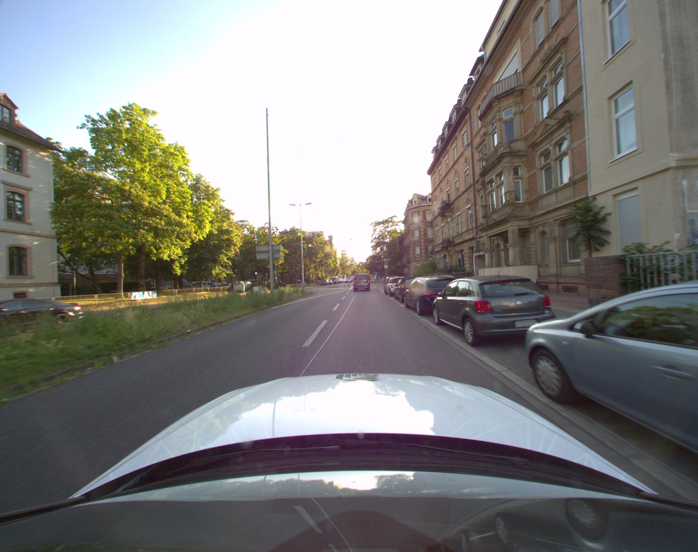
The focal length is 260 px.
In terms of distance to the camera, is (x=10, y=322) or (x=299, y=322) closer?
(x=10, y=322)

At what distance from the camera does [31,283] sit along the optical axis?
20696 millimetres

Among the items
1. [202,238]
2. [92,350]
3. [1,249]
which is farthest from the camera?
[202,238]

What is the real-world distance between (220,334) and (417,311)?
270 inches

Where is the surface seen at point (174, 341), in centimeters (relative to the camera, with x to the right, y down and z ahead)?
(-451, 167, 658)

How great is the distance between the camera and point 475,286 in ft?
18.6

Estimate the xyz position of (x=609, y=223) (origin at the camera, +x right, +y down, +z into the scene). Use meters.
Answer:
(9.91, -1.94, 10.11)

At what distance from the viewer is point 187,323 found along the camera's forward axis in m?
7.95

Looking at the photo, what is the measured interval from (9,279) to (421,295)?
2970 centimetres

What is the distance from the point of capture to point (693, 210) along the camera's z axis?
805 centimetres

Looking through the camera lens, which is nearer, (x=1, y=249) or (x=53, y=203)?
(x=1, y=249)

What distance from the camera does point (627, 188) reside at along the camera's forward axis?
936 centimetres

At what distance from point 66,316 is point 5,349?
330cm

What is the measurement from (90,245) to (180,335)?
24.5 metres

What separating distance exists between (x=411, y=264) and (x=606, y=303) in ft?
184

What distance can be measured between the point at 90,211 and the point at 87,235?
6.03 ft

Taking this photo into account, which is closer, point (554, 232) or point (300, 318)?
point (300, 318)

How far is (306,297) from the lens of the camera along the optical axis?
838 inches

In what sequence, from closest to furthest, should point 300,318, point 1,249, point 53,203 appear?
point 300,318
point 1,249
point 53,203

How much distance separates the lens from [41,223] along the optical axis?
850 inches

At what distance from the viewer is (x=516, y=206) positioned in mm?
15287

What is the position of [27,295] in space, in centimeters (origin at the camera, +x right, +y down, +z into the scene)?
(-2550, 164, 2038)

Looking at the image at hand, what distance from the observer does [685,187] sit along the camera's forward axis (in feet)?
26.4
